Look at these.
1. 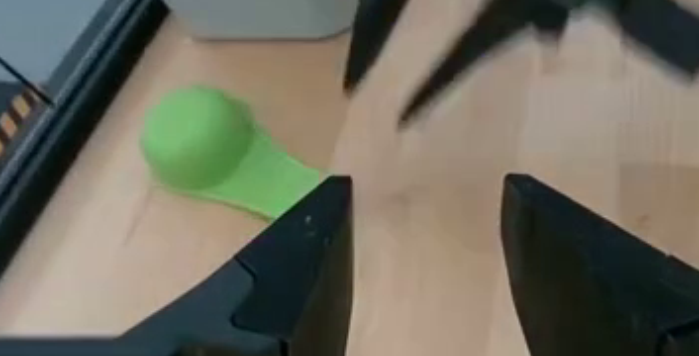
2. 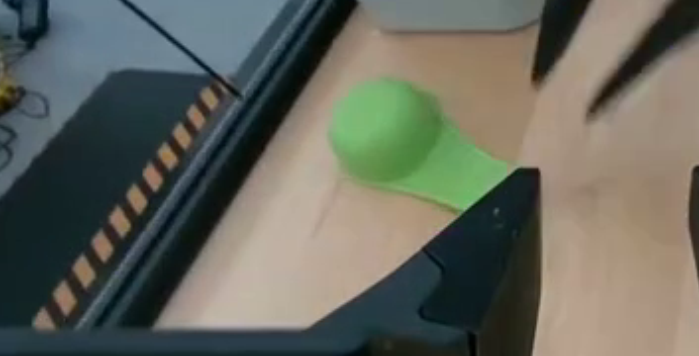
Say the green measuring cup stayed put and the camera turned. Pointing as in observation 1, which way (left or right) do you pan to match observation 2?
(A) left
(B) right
A

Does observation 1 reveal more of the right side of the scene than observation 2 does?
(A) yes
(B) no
A

